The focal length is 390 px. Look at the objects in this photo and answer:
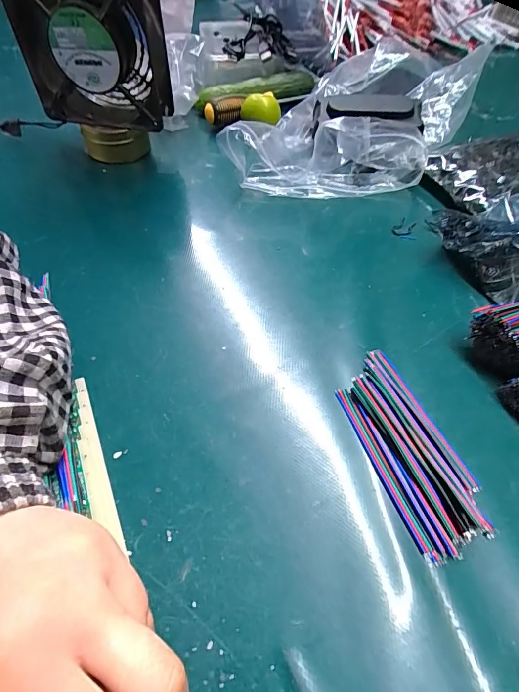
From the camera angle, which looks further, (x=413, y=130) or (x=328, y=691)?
(x=413, y=130)

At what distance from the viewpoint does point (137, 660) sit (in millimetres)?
113

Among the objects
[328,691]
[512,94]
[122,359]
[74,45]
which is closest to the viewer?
[328,691]

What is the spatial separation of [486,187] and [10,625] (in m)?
0.41

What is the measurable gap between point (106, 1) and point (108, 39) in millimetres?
42

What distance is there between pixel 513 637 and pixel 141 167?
18.17 inches

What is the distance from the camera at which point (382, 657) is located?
16.4 centimetres

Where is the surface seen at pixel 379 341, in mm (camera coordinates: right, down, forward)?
(83, -3, 265)

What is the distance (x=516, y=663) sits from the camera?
164 mm

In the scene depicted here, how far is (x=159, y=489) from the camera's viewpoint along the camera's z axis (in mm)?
207

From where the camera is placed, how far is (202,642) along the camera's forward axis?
0.17 metres

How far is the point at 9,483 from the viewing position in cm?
14.8

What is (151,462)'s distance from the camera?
0.22m

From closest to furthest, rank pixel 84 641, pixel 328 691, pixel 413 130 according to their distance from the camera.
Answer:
pixel 84 641 < pixel 328 691 < pixel 413 130

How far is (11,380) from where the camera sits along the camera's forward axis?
0.561ft

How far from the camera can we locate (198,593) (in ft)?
0.59

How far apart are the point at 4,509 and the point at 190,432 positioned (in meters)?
0.10

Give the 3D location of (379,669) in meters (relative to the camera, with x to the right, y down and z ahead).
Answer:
(0.050, 0.136, 0.163)

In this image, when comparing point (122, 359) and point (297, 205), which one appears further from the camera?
point (297, 205)

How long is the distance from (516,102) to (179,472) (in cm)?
74.5

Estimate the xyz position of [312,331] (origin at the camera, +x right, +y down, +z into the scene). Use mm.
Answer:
(37, -10, 274)

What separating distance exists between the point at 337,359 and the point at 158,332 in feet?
0.41

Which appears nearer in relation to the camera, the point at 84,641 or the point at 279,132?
the point at 84,641
